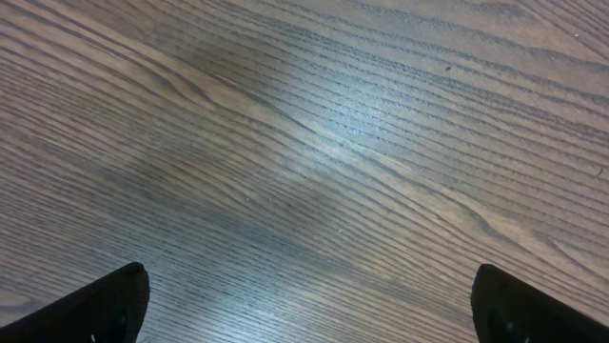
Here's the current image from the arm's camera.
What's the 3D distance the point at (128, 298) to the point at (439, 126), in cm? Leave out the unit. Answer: 18.5
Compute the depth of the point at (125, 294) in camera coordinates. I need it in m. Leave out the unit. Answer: 0.077
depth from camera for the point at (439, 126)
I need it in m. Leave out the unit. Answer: 0.195
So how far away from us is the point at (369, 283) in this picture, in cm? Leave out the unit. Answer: 20.6
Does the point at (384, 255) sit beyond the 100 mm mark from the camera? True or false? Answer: true
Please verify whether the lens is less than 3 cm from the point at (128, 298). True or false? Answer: false
